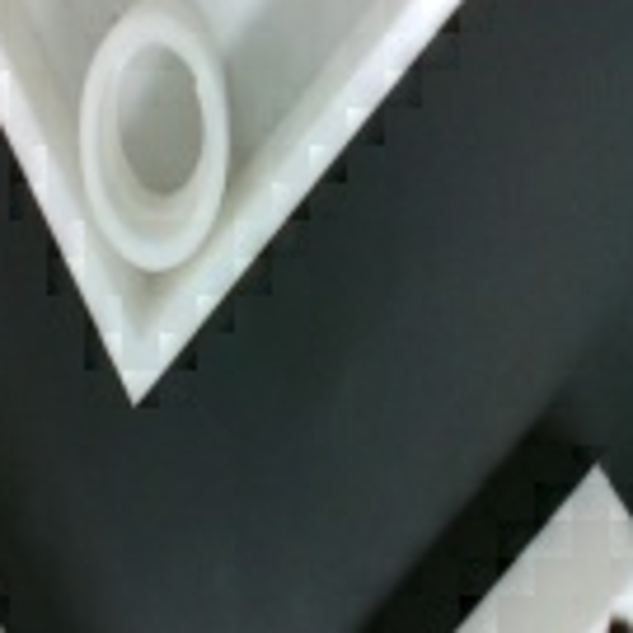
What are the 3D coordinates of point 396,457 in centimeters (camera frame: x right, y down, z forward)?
(2.2, 2.2, 21.0)

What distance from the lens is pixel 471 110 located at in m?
0.19

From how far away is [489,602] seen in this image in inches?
8.35

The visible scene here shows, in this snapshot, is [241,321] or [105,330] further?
[241,321]

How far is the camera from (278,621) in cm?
21.4

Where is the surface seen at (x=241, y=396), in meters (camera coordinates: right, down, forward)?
(-0.020, 0.012, 0.201)

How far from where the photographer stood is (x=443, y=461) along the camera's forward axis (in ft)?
0.69

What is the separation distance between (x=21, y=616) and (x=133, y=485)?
0.129 ft

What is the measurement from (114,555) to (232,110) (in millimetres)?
78

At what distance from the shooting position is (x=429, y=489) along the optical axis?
0.21 meters

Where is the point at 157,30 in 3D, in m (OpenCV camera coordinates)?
(-0.034, -0.034, 0.155)

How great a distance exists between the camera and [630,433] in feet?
0.71

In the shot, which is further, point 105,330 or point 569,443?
point 569,443

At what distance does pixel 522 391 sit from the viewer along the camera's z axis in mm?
211

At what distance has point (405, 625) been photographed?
22.0 cm

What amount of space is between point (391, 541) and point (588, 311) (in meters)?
0.06

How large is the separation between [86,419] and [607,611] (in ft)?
0.44

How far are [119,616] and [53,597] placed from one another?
19mm

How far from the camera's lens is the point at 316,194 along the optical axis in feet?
0.63

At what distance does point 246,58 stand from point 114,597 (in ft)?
0.31

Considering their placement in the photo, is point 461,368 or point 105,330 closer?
point 105,330
